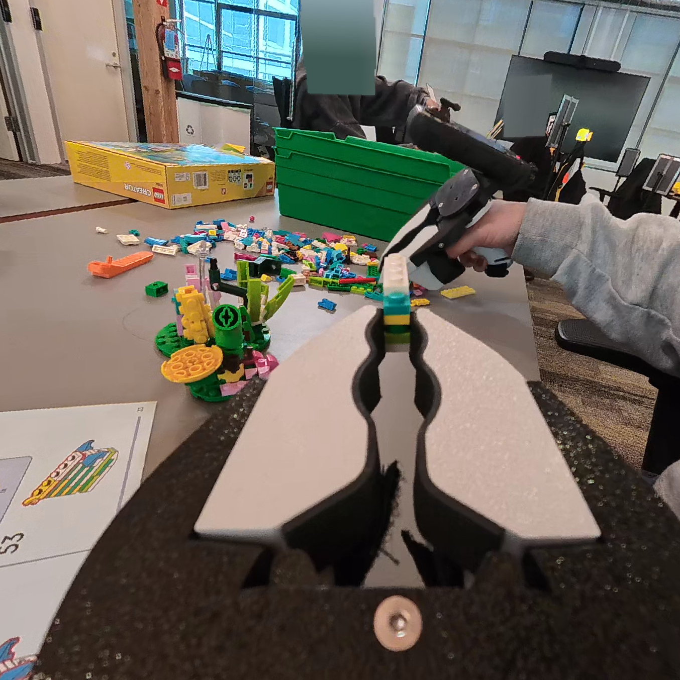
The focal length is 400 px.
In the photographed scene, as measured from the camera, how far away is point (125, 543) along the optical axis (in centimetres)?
6.7

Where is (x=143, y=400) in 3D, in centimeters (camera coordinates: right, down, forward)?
(-11.1, 3.5, 25.6)

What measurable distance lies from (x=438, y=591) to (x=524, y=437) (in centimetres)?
3.7

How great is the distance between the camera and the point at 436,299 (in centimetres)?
44.7

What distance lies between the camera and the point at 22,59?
12.316 ft

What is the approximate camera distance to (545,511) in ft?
0.205

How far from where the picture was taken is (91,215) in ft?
1.848

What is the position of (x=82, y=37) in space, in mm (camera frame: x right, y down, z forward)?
(-2333, -2833, 4169)

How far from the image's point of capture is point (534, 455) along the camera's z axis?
72 millimetres

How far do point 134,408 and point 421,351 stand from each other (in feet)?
0.658

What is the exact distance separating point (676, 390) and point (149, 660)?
0.533 metres

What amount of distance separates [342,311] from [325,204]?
0.320 metres

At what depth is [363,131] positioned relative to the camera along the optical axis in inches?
73.39

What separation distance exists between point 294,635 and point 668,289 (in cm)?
41.6

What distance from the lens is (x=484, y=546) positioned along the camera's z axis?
0.064 metres

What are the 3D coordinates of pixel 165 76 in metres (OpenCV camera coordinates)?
(-1.293, -2.040, 3.348)

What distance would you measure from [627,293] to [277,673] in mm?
416

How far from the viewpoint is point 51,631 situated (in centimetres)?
5.8
